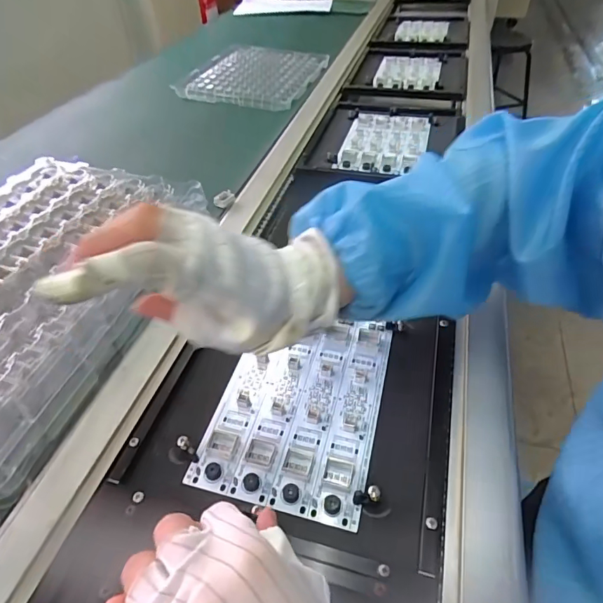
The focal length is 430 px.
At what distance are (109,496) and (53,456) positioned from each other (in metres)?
0.061

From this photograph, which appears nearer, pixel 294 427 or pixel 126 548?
pixel 126 548

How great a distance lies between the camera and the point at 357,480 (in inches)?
12.44

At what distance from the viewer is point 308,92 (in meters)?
0.901

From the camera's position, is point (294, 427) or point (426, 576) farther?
point (294, 427)

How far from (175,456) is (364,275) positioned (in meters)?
0.198

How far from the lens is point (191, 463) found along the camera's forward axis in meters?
0.329

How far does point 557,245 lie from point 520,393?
1089 millimetres

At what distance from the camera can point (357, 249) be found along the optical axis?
278 mm

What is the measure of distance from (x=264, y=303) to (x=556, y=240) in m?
0.196

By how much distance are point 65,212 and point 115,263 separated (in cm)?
28.8

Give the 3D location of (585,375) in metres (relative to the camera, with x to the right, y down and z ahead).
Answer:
(0.800, 0.208, 1.216)

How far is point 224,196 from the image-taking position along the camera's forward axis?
0.567 m

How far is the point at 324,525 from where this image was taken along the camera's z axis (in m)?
0.295

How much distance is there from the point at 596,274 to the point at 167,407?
34.5 cm

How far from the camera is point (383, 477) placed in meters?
0.320

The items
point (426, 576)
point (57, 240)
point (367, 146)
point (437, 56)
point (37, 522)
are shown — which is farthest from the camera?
point (437, 56)

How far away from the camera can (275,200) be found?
1.969ft

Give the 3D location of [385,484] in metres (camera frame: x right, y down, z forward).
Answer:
(0.061, 0.133, 0.314)

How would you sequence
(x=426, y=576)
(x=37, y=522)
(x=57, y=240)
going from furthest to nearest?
(x=57, y=240) > (x=37, y=522) > (x=426, y=576)

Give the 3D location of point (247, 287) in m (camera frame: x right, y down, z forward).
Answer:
(-0.031, -0.008, 0.245)

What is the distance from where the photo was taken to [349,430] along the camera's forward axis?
346 mm

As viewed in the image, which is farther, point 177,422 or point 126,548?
point 177,422
